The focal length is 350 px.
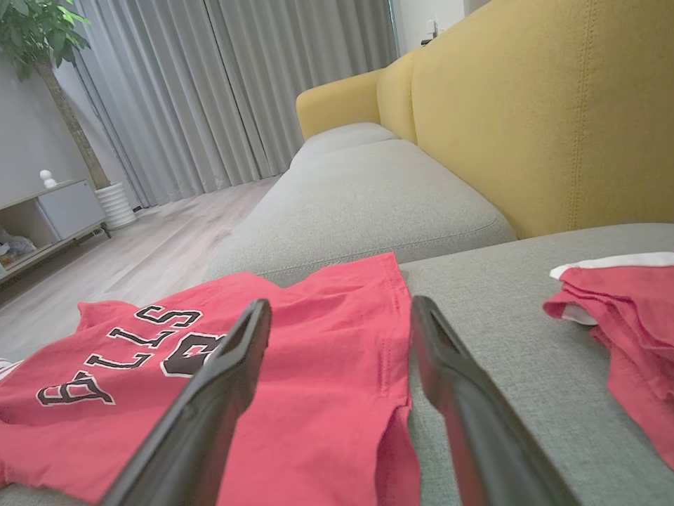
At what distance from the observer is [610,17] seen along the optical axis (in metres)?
0.41

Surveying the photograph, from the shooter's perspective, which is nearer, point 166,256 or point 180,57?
point 166,256

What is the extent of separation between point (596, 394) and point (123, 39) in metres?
4.12

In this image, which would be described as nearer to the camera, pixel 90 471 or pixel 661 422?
pixel 661 422

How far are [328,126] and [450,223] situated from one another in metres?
2.32

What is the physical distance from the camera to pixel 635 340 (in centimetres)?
16.8

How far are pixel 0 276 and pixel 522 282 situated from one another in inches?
100.51

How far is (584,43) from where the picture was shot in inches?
16.97

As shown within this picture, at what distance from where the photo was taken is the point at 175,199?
3701mm

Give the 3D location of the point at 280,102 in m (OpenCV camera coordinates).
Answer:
(-0.534, -1.415, 3.381)

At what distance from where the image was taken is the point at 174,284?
1541 mm

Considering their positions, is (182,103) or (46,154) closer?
(46,154)

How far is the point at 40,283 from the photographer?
206.9 cm

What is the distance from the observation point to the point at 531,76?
20.66 inches

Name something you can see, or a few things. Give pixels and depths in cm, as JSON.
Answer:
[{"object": "garment", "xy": [321, 393], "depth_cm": 20.6}]

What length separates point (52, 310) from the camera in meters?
1.60

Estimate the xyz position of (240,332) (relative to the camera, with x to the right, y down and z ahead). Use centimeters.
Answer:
(-2.6, 2.2, 9.3)

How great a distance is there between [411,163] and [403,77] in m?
0.80
